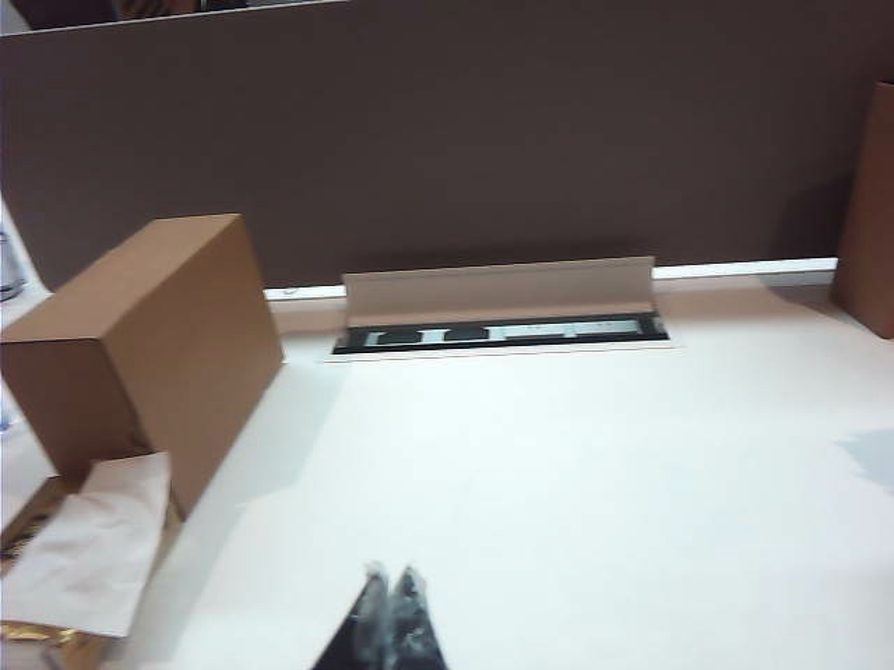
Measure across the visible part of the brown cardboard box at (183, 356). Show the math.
Physical size ≈ 23.7 cm
Edges: (47, 451), (265, 301)
Apparent size = √((265 − 47)² + (451 − 301)²) = 265 px
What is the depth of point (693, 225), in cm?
74.7
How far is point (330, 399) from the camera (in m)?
0.641
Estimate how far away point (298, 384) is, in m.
0.672
